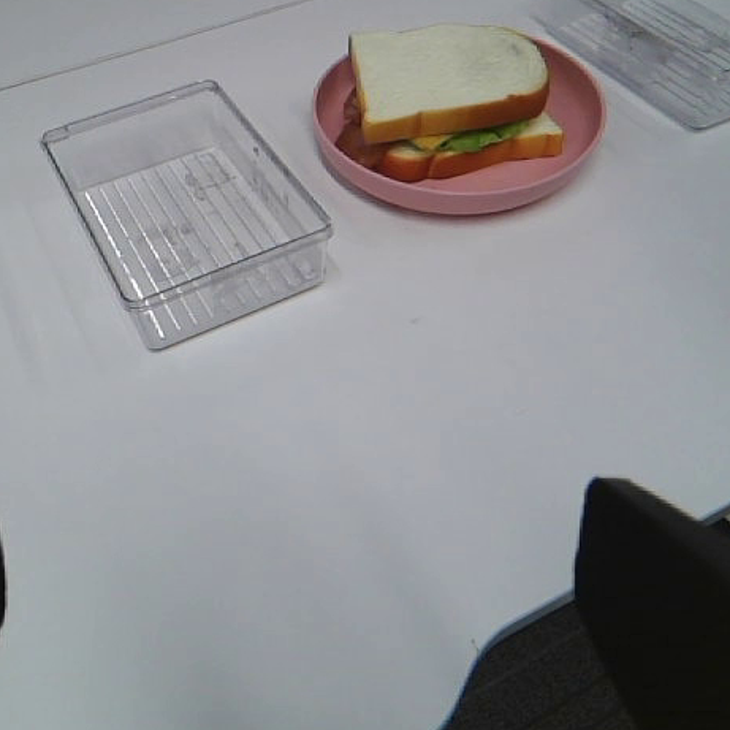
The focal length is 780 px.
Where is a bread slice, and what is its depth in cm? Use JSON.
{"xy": [448, 76], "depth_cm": 54.7}
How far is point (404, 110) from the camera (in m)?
0.53
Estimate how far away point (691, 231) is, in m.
0.51
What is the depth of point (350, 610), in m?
0.36
